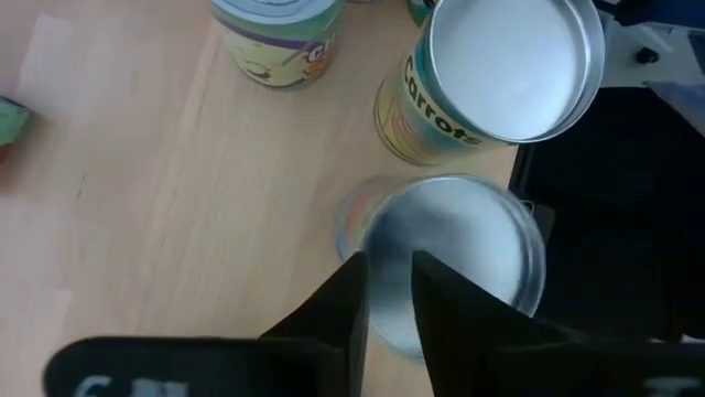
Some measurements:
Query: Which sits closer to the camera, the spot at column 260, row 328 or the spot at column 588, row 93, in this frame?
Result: spot at column 588, row 93
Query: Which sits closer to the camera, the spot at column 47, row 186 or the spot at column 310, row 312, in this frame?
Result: spot at column 310, row 312
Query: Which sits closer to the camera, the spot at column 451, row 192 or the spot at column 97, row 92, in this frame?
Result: spot at column 451, row 192
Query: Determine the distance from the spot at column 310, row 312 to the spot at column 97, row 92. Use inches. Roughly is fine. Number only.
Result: 15
